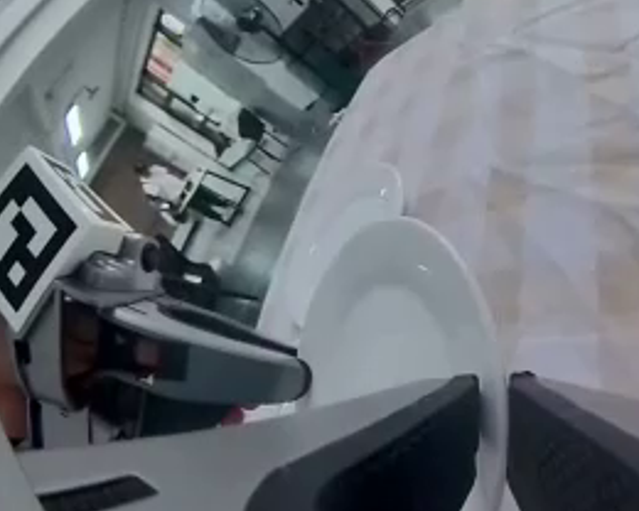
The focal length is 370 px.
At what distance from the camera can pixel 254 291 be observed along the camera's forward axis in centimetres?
290.7

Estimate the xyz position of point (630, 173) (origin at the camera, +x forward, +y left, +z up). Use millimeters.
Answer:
(129, -143, 37)

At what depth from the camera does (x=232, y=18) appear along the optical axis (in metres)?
3.394

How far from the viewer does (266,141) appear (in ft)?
16.628

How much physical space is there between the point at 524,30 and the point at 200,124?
6.231m

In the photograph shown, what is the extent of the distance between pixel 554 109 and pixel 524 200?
70 mm

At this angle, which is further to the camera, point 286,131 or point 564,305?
point 286,131

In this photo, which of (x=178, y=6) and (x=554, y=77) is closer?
(x=554, y=77)

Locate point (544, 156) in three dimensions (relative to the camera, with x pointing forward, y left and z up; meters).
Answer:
(0.182, -0.127, 0.057)

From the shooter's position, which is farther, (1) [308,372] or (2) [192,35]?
(2) [192,35]

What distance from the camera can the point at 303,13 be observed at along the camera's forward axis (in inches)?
129.78

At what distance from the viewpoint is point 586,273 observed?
136 millimetres

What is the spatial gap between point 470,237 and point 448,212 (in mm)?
33

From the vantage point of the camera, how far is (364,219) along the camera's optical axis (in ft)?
1.071

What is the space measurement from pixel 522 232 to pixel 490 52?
0.677ft

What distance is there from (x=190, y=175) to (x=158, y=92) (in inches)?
73.91

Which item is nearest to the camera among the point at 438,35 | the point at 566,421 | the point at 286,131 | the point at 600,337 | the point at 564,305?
the point at 566,421

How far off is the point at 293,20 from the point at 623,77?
3933 mm

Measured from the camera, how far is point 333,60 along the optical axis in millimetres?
3612

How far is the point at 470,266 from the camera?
202 mm

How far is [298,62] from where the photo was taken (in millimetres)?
3606

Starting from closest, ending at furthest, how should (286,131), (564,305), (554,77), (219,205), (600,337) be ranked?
1. (600,337)
2. (564,305)
3. (554,77)
4. (286,131)
5. (219,205)

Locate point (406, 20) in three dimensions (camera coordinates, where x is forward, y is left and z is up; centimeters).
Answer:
(296.0, -63.5, 213.5)
